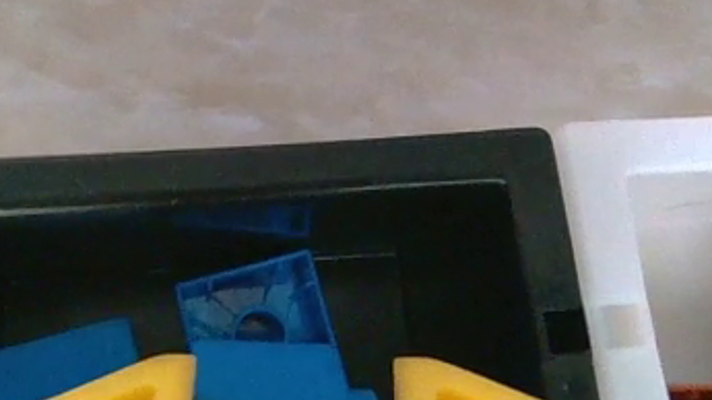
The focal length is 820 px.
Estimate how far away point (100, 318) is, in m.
0.18
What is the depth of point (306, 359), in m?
0.10
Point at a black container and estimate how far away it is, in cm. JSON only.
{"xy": [440, 244], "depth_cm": 16.6}
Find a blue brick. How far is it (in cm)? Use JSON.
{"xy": [271, 300], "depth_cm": 18.1}
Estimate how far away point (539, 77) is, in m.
0.23
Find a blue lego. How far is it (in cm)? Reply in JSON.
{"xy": [19, 376], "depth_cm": 16.2}
